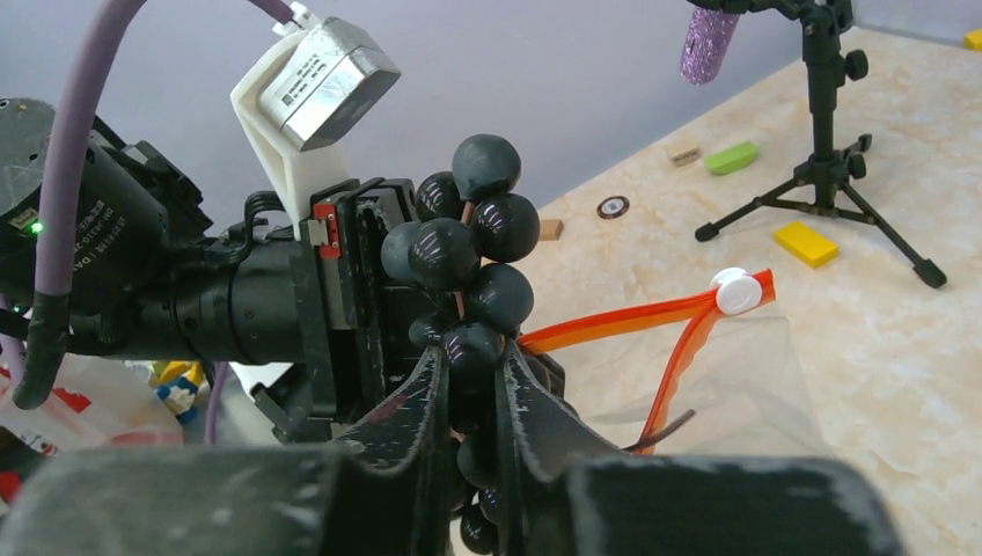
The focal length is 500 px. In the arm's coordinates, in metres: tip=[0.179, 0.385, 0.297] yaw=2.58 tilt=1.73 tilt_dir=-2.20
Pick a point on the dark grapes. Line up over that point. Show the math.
Dark grapes: pixel (469, 248)
Where the gripper would land: (478, 350)
Offset right in the picture ≈ 0.011 m
Offset up in the picture ≈ 0.009 m
Picture right, in the arm's axes = (cos(yaw), sin(yaw)) = (cos(2.58), sin(2.58)) = (-0.846, 0.533)
Picture up, in the arm's axes = (-sin(yaw), cos(yaw)) = (-0.533, -0.846)
Move = offset right * picture right + offset up * picture up = 0.011 * (-0.846, 0.533) + 0.009 * (-0.533, -0.846) = (-0.014, -0.002) m
Target = tip + move = (0.179, 0.385) + (-0.014, -0.002) = (0.165, 0.383) m
Distance to move = sqrt((-0.014)^2 + (-0.002)^2) = 0.014 m
Already lined up (within 0.02 m)? 0.014 < 0.02, so yes
